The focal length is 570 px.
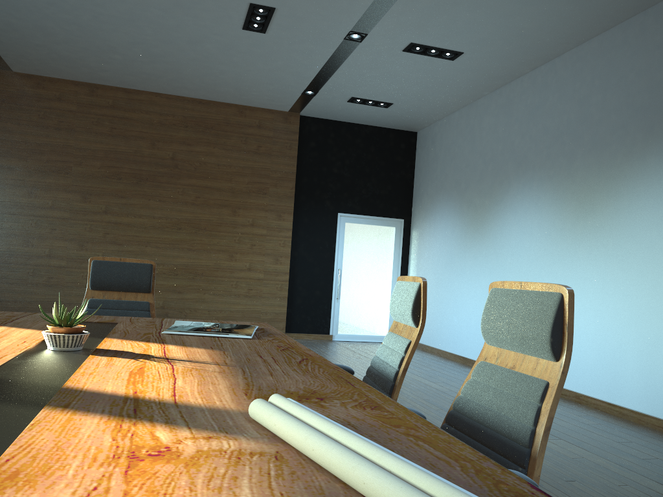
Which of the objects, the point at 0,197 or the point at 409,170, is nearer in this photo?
the point at 0,197

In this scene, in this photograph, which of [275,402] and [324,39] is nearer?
[275,402]

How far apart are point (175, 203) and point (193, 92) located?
169cm

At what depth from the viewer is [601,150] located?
5664 mm

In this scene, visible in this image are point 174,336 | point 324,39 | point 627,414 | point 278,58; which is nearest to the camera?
point 174,336

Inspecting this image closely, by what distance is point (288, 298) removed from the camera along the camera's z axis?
9488 mm

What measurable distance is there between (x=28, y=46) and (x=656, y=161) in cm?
726

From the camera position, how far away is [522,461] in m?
1.46

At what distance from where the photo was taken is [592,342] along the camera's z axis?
221 inches

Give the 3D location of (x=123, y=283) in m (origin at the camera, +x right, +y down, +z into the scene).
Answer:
(-1.28, 0.05, 3.53)

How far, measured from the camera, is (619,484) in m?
3.34

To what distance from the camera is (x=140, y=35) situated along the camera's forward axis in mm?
6606

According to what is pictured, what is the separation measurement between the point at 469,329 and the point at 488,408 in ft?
20.9

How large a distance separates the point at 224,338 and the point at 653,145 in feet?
14.5

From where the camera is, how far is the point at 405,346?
2317 mm

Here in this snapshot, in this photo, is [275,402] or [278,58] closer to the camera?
[275,402]

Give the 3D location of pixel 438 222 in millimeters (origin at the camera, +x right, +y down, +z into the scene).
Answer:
(1679, -821, 9043)

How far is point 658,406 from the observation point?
15.8 ft

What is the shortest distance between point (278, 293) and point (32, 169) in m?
4.06

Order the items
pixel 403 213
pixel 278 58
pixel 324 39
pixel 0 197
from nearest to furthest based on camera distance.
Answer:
1. pixel 324 39
2. pixel 278 58
3. pixel 0 197
4. pixel 403 213

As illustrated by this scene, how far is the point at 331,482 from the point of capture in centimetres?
85

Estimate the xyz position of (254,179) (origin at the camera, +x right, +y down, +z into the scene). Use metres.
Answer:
(-1.24, -1.53, 9.20)

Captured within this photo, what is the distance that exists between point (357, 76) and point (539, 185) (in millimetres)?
2733
